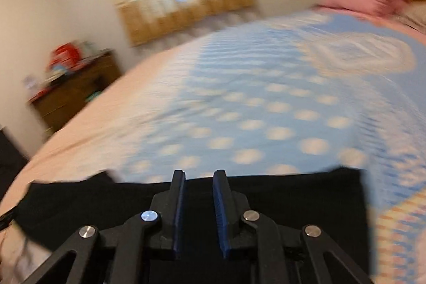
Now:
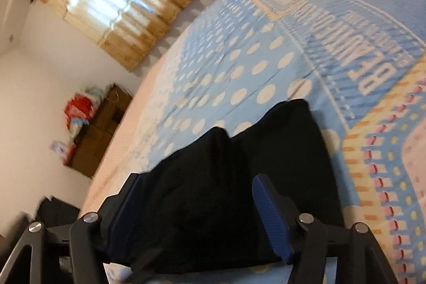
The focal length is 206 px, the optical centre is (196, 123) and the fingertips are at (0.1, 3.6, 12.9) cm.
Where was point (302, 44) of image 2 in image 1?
[355, 115]
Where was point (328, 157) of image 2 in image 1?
[366, 231]
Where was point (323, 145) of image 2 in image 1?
[365, 218]
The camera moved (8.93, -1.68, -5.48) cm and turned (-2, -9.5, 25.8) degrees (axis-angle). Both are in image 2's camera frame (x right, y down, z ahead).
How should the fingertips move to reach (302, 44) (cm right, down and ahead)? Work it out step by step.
Match in image 1: (355, 115)
Lens distortion: too large to triangulate
Estimated depth ≈ 24.6 cm
Right of the camera ≈ 15.0 cm
Down from the camera ≈ -11.0 cm
Offset = (right, down, depth) - fingertips = (15.0, -11.0, 24.6) - (0.1, 3.6, 12.9) = (14.9, -14.6, 11.7) cm
Between the fingers? no
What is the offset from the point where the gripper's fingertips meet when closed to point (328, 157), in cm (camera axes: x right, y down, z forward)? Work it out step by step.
Match in image 1: (366, 231)
Lens distortion: too large to triangulate
Estimated depth ≈ 13.6 cm
Right of the camera ≈ 10.5 cm
Down from the camera ≈ 2.7 cm
Offset = (right, down, depth) - fingertips = (10.5, 2.7, 13.6) - (0.1, 3.6, 12.9) = (10.4, -0.9, 0.7) cm
Between the fingers? no
